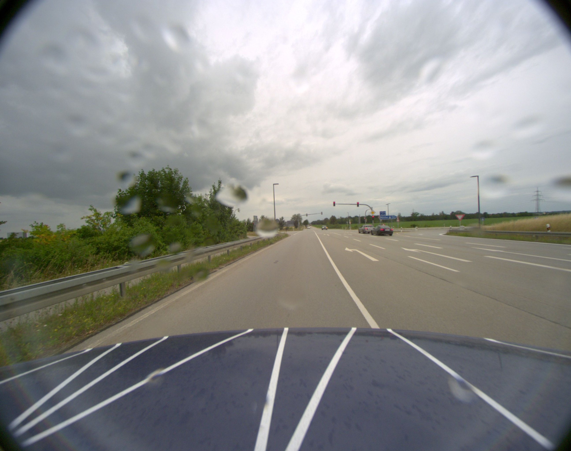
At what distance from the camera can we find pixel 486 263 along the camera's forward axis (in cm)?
795

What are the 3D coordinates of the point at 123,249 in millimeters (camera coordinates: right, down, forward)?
(-7584, 993, 9307)

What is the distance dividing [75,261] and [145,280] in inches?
202

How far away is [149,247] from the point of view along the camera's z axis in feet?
34.4

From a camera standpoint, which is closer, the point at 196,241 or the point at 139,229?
the point at 139,229

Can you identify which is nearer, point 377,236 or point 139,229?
point 139,229

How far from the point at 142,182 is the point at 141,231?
15.4 ft

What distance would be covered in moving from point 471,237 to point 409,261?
1972 centimetres

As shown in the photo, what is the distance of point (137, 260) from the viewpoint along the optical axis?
10.2 meters

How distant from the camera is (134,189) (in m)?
12.6

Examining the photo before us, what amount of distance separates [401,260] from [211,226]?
45.7ft

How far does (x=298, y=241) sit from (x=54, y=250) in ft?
55.4

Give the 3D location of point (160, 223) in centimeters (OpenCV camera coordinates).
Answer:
(-809, -27, 1291)

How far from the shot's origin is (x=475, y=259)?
8.66 meters

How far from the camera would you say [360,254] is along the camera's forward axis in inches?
434

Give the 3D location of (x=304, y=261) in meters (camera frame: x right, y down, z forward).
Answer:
(0.81, 1.54, 9.27)

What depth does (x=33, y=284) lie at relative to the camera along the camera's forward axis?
20.0 feet

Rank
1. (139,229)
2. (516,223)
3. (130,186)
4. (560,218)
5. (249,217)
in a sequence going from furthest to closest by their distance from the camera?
(249,217) → (516,223) → (560,218) → (130,186) → (139,229)

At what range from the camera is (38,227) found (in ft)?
27.1

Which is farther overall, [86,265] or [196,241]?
[196,241]

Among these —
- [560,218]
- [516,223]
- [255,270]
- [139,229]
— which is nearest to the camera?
[255,270]

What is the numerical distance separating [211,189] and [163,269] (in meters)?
17.7

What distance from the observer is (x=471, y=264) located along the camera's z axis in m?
7.78
